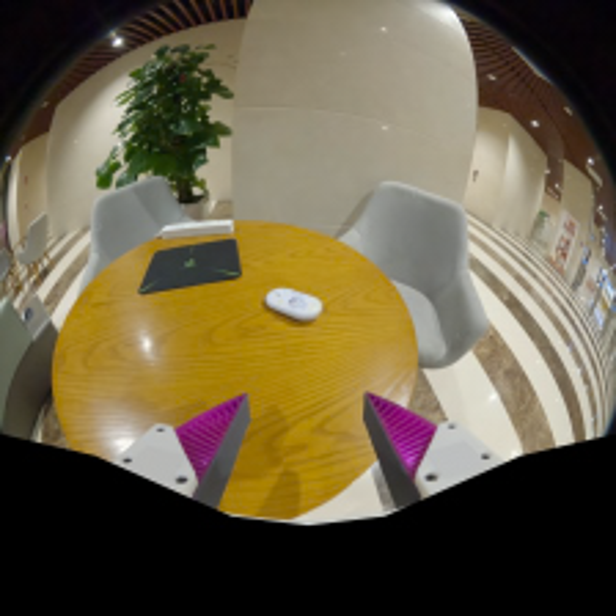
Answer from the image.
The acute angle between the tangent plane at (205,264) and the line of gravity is 90°.
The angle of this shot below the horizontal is 42°.
